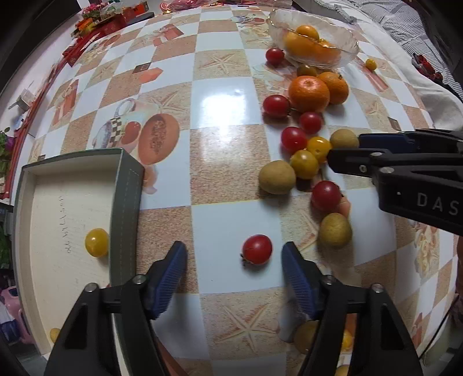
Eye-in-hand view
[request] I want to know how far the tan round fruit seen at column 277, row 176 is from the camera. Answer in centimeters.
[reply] 11.2cm, roughly.
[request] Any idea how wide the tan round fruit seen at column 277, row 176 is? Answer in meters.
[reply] That'd be about 0.025m.
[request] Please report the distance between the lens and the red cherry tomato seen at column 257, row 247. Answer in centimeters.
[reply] About 10.8cm from the camera.
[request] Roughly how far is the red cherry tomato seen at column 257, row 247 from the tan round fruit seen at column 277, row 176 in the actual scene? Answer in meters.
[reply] Approximately 0.047m.
